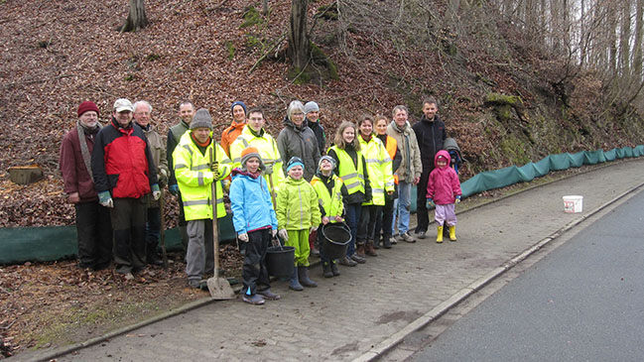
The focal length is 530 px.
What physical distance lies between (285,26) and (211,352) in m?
15.3

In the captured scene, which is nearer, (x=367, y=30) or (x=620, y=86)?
(x=367, y=30)

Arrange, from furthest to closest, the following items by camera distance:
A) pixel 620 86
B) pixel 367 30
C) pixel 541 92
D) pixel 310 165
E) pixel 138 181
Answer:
pixel 620 86, pixel 541 92, pixel 367 30, pixel 310 165, pixel 138 181

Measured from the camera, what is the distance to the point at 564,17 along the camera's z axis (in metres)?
24.0

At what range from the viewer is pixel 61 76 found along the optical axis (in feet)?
51.7

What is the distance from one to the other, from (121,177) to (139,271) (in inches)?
50.9

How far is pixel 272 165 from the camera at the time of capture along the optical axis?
24.2 ft

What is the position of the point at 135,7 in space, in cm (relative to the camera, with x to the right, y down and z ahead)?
(-683, -635, 1944)

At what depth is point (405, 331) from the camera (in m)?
5.34

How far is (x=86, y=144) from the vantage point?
6.92 m

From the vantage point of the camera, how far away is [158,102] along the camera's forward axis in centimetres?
1393

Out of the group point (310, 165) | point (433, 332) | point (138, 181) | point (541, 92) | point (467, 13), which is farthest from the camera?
point (541, 92)

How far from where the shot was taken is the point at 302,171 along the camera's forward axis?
681 cm

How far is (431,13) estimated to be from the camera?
1334 centimetres

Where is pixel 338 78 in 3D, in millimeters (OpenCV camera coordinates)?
(531, -3217, 16719)

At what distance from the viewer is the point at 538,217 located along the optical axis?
1205 cm

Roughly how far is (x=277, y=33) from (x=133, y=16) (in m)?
5.72

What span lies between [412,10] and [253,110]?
8.01 metres

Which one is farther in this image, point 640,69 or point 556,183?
point 640,69

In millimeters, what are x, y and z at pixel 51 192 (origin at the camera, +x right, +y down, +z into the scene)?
(-4594, 202, 9008)

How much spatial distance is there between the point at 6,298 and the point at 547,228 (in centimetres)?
942

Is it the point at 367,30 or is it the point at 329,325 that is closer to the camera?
the point at 329,325

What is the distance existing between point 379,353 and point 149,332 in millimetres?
2259
